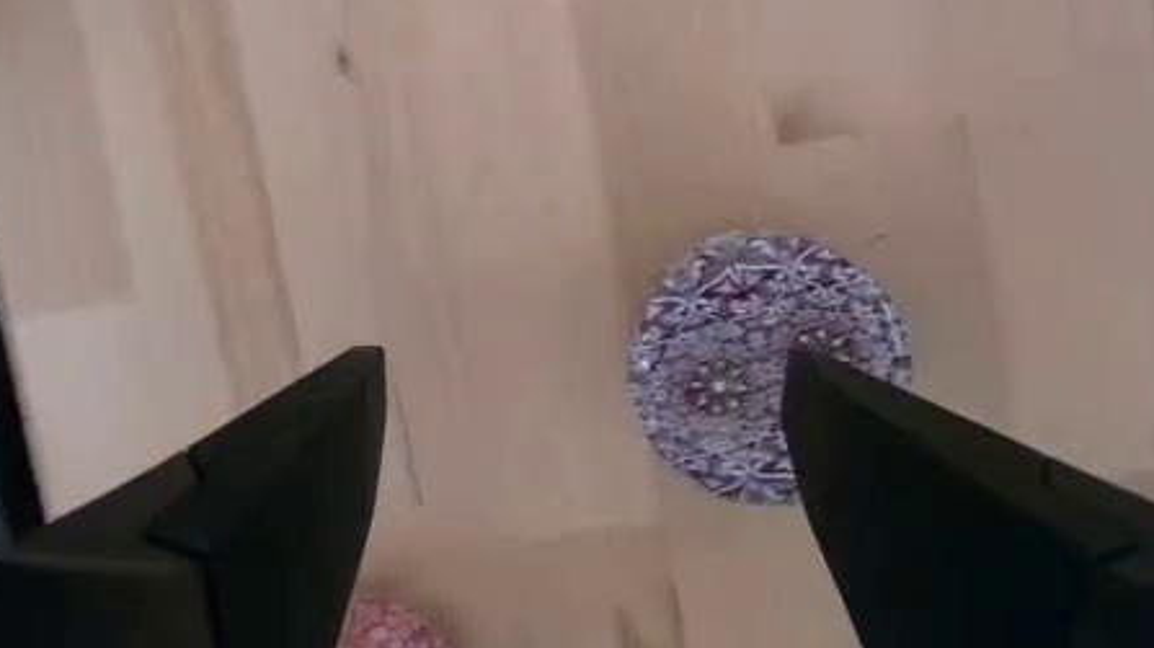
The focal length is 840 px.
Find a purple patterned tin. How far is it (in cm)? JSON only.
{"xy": [762, 290], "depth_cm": 18.3}
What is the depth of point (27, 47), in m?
0.243
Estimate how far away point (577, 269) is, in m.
0.226
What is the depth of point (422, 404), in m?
0.235
